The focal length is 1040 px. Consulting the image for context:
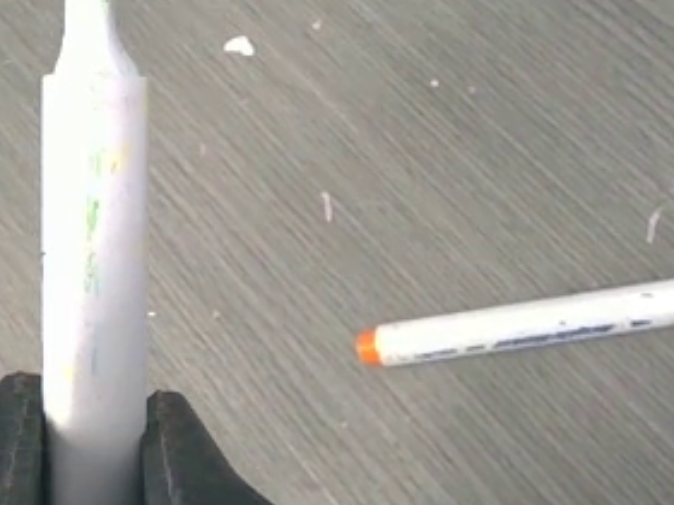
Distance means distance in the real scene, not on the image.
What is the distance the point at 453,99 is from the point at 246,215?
75 millimetres

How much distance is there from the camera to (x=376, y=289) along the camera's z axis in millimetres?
338

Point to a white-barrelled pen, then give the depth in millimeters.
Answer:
[92,203], 113 millimeters

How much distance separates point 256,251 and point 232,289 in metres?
0.01

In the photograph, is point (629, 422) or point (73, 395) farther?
point (629, 422)

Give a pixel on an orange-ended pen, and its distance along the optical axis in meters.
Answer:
(586, 313), 0.314 meters

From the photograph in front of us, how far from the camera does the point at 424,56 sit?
0.34 metres

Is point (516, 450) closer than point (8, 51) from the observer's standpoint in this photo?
Yes

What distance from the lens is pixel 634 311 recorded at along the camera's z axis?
0.31 meters

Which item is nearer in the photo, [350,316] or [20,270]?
[350,316]

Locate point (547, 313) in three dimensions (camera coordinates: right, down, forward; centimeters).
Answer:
(5.8, 1.8, 31.7)

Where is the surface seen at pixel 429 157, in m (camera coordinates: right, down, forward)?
(0.027, -0.030, 0.340)

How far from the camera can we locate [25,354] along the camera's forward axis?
1.200 ft

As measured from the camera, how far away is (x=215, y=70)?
1.188ft

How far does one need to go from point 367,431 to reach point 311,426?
0.02 m

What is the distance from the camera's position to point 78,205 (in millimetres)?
112

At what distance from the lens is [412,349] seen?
12.78 inches

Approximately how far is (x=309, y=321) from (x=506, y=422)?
2.65 inches

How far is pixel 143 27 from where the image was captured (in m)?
0.37
